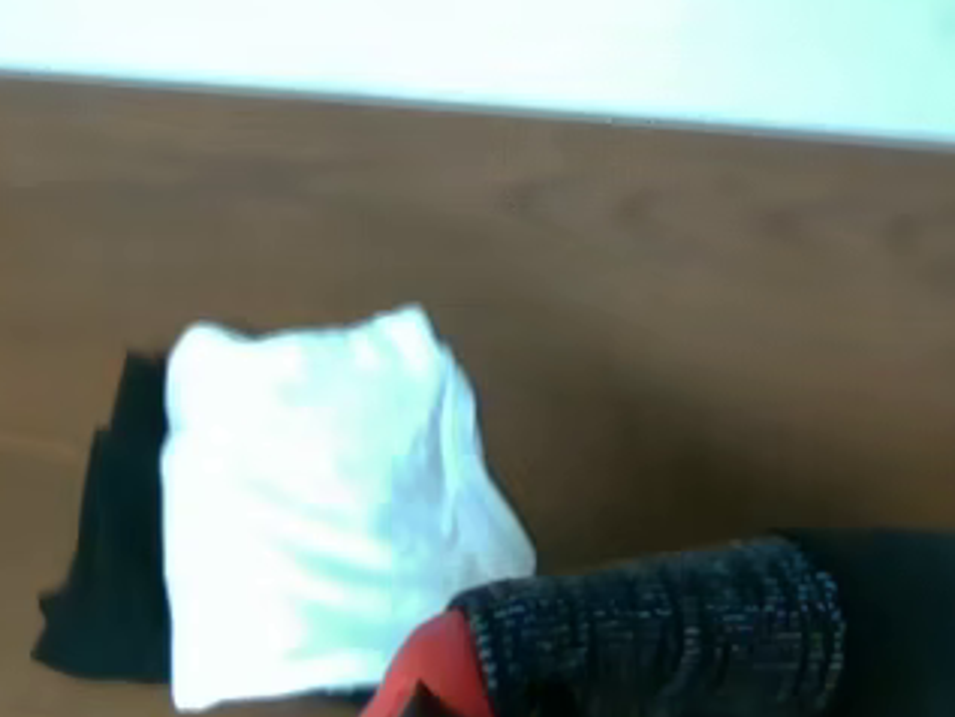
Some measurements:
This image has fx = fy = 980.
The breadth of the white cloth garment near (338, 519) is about 19.4 cm.
